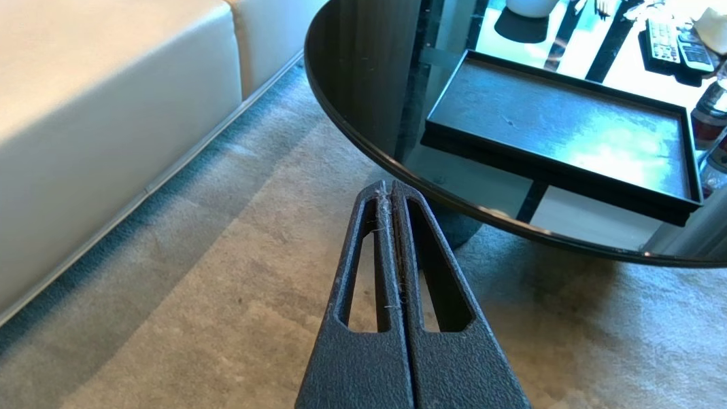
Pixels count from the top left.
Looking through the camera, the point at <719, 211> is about 57 centimetres away.
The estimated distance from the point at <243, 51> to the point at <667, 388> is 119 centimetres.
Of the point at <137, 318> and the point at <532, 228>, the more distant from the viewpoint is the point at <137, 318>.
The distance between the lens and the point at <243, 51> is 112 centimetres.
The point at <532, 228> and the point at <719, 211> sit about 26 centimetres from each other.
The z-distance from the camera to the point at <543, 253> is 108 centimetres.
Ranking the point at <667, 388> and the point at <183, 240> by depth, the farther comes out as the point at <183, 240>.
